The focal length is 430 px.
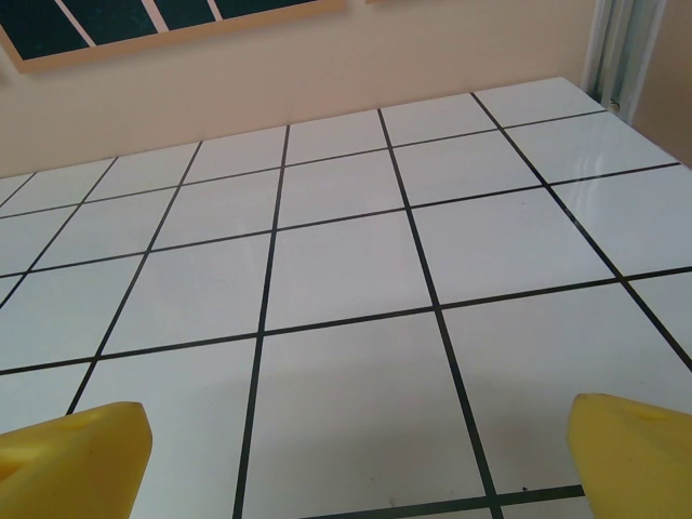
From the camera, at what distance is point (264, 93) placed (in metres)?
0.447

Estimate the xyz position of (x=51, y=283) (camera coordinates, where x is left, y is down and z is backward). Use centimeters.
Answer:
(21.8, 1.5, -31.4)

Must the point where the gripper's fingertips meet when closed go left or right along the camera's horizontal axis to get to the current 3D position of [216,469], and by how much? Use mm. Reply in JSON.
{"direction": "left", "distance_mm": 58}

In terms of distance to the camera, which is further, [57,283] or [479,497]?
[57,283]

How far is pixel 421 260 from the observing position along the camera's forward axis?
0.875ft

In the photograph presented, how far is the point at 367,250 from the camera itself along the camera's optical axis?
282 millimetres

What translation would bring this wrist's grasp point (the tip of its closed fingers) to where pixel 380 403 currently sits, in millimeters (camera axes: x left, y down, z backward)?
(-14, 30, -103)

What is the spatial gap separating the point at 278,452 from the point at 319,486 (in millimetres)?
25

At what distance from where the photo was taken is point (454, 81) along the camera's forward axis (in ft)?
1.474

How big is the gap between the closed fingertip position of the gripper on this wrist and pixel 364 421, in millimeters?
105

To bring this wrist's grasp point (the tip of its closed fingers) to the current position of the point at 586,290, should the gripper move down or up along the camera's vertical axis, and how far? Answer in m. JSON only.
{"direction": "up", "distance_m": 0.020}

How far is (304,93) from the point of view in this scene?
0.449 m

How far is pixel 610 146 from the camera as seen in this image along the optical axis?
1.081ft

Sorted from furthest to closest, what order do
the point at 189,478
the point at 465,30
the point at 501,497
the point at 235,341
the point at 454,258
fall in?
the point at 465,30
the point at 454,258
the point at 235,341
the point at 189,478
the point at 501,497

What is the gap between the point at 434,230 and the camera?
0.286m

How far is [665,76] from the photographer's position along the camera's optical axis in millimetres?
383

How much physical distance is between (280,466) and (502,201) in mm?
223

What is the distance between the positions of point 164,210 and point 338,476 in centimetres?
28.3

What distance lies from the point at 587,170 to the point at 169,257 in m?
0.313

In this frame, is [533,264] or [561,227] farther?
[561,227]

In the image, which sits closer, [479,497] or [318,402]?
[479,497]

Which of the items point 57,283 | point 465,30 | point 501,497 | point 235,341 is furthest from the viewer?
point 465,30

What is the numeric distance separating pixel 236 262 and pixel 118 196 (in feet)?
0.624

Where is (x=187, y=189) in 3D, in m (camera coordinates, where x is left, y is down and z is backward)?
(0.145, -0.068, -0.392)

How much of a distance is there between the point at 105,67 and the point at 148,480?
0.407m

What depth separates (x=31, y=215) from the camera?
1.338ft

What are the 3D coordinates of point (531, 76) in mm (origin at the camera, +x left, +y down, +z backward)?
(-197, -199, -450)
